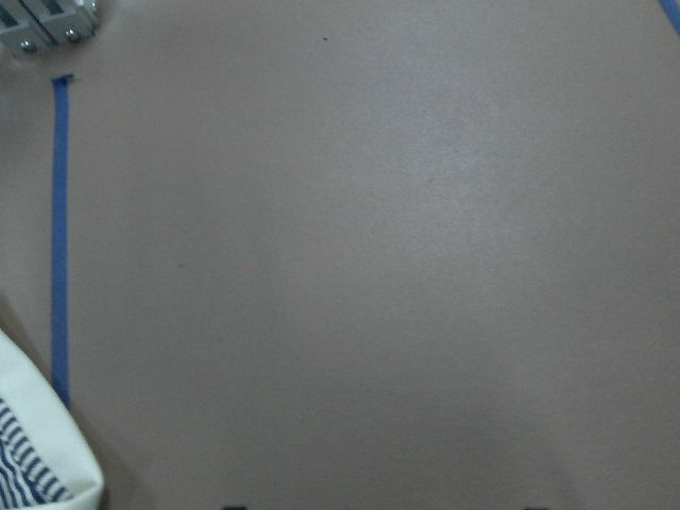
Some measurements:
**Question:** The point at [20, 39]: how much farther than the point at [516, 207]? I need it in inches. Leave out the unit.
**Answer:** 2.6

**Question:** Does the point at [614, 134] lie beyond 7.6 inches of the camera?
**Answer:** Yep

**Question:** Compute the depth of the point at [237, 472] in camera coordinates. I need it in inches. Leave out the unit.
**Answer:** 9.5

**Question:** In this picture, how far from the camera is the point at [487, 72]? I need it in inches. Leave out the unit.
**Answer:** 12.1

